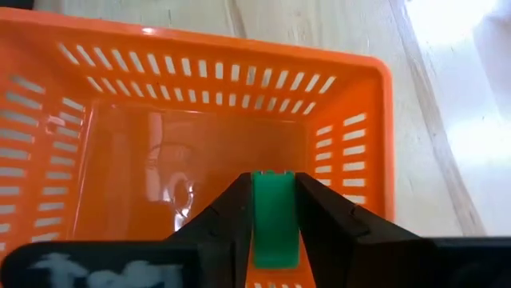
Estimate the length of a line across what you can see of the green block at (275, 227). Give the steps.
Real size ≈ 3.4 cm
Opposite edges: (275, 173), (275, 268)
Apparent size = 268 − 173 = 95 px
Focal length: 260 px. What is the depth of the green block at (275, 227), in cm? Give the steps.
Distance from the camera = focal length × real size ÷ apparent size = 260 × 3.4 ÷ 95 = 9.3 cm
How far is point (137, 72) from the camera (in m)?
0.116
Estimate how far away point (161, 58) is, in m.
0.104
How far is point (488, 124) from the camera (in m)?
0.169
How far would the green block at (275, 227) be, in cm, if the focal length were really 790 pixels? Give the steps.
Distance from the camera = focal length × real size ÷ apparent size = 790 × 3.4 ÷ 95 = 28.3 cm
